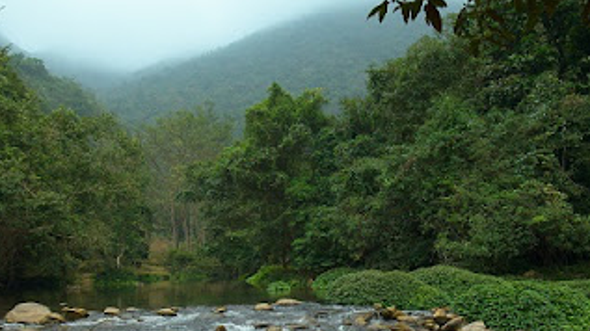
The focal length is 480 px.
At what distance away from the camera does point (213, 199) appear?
31.5 meters

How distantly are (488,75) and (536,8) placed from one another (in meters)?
20.3

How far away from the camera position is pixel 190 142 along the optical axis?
159 ft

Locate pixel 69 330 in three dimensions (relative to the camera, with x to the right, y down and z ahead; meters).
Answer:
(-5.31, 3.99, 11.83)

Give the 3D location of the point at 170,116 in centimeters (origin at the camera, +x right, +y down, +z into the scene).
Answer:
(-1284, -501, 5283)

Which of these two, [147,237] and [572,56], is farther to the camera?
[147,237]

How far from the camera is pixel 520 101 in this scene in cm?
1941

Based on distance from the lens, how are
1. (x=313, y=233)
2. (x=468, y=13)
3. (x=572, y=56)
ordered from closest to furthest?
(x=468, y=13) → (x=572, y=56) → (x=313, y=233)

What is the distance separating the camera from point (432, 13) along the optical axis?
2.38 meters

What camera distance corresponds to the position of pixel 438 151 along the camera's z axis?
1842 centimetres

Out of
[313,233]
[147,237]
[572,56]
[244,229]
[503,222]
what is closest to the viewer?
[503,222]

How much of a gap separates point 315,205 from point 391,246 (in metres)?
7.99

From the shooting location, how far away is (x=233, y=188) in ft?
98.2

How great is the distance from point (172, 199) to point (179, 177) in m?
4.64

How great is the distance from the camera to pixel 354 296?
15.0 metres

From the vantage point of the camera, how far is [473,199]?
16223 mm

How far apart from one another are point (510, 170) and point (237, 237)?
64.8 ft

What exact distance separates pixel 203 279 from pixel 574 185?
90.6 ft

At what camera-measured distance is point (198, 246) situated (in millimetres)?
43366

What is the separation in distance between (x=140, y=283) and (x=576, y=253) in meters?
28.4

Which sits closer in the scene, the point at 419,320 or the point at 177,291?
the point at 419,320

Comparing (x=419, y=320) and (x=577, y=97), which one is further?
(x=577, y=97)

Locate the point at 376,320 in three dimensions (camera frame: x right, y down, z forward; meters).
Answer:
(2.07, 3.88, 11.39)
